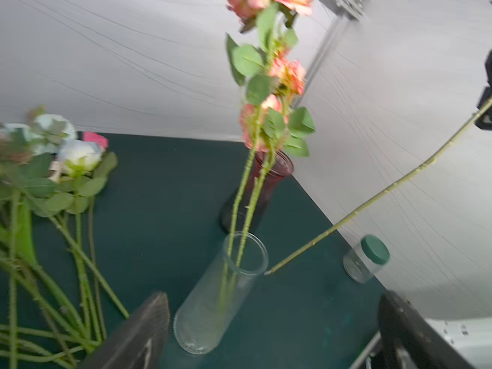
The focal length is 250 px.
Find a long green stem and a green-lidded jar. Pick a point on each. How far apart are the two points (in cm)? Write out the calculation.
Long green stem: pixel (479, 112), depth ≈ 27.0 cm
Green-lidded jar: pixel (367, 258), depth ≈ 67.7 cm
Gap across the image ≈ 28.7 cm
Depth gap = 67.7 − 27.0 = 40.7 cm
Distance = √(gap across the image² + depth gap²) = √(28.7² + 40.7²) = 49.8 cm
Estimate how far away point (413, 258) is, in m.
0.743
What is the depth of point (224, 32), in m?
0.686
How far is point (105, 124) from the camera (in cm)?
66.9
